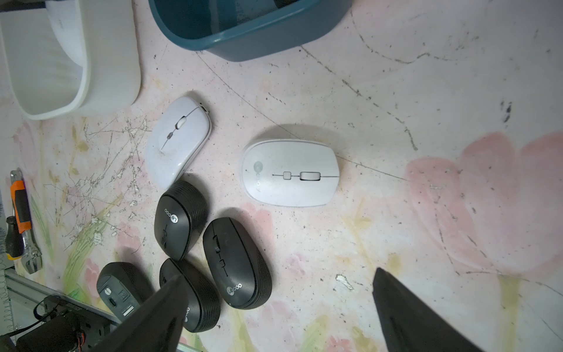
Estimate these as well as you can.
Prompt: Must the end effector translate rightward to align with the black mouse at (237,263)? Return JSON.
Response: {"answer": false}

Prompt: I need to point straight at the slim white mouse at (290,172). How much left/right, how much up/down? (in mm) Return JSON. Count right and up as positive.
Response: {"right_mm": 9, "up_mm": 13}

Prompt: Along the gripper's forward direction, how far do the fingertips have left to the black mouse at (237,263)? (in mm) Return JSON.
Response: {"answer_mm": 78}

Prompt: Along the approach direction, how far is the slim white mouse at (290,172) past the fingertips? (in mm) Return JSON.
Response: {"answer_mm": 87}

